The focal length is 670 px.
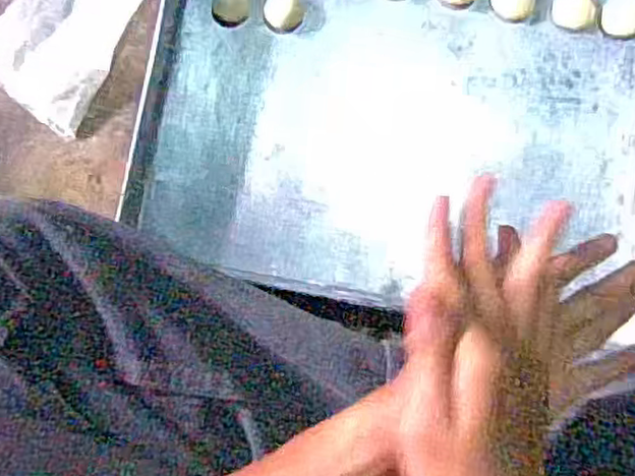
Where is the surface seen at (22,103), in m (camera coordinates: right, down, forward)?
(-0.250, -0.116, 0.545)

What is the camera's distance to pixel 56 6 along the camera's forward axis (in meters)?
0.547

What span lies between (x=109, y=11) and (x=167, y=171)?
150 mm

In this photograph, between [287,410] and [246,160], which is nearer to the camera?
[287,410]

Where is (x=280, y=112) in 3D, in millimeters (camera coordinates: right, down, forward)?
(-33, -111, 568)

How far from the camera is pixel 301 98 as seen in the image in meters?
0.570

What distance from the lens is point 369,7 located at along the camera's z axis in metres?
0.569

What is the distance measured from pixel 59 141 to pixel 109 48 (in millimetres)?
91

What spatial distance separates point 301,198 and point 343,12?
0.167 metres

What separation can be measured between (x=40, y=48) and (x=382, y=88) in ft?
0.963

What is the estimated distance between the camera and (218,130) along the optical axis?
560 millimetres

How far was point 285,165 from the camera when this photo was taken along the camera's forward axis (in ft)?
1.859

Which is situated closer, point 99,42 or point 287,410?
point 287,410

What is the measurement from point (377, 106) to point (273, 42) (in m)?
0.106

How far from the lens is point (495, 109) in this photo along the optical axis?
0.576 meters

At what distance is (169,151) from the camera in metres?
0.551

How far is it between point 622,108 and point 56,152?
477 mm

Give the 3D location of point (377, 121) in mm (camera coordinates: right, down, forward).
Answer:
(51, -103, 575)

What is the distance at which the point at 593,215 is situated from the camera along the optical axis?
0.567 meters

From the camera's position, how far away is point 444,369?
309mm
